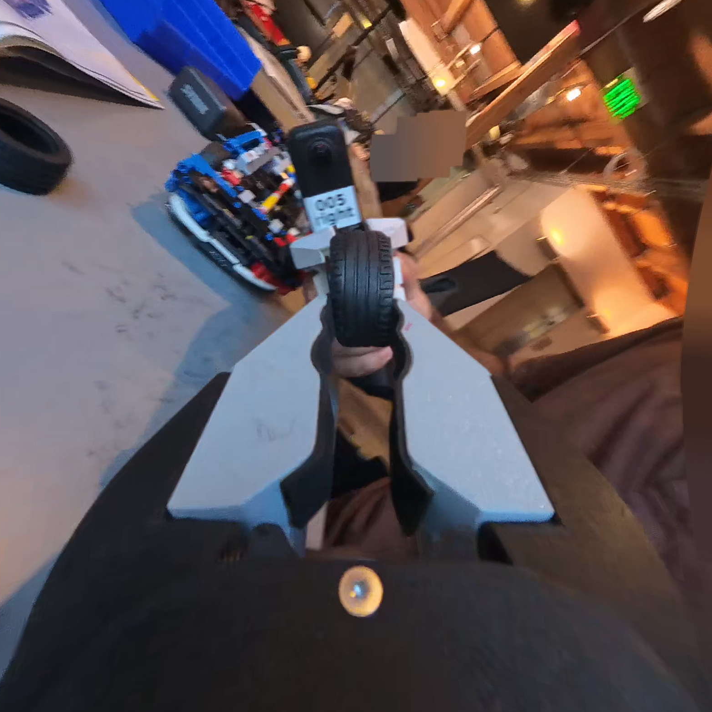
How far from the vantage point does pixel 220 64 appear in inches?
24.67

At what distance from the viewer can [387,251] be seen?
12.9 centimetres

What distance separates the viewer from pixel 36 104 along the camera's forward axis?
23.7 cm

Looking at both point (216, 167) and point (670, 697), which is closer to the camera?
point (670, 697)

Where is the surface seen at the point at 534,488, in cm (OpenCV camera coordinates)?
(3.3, 2.4, 6.8)

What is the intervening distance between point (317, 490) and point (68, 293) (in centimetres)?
17.0

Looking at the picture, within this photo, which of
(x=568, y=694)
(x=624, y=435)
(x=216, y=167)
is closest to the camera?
(x=568, y=694)

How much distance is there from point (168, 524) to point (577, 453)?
77 millimetres

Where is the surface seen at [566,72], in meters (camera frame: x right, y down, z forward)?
(2.374, -3.206, 3.891)

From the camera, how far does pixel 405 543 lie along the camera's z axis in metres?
0.249

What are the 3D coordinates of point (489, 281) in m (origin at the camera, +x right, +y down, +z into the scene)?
(0.506, -0.285, 1.359)

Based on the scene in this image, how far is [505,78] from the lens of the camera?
14.977ft

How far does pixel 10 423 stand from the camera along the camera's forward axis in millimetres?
127

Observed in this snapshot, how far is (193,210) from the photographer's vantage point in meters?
0.263

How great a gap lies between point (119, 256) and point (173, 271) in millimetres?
35

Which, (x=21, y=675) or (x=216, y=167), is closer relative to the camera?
(x=21, y=675)

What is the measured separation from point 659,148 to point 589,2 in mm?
1605

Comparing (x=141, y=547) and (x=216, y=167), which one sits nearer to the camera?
(x=141, y=547)

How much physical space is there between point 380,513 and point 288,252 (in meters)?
0.212

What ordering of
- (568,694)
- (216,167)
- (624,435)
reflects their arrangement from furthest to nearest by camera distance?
(216,167) → (624,435) → (568,694)

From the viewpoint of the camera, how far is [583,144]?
4619 millimetres

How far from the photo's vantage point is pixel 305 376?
0.094 m

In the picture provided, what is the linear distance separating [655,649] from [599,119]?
19.274ft
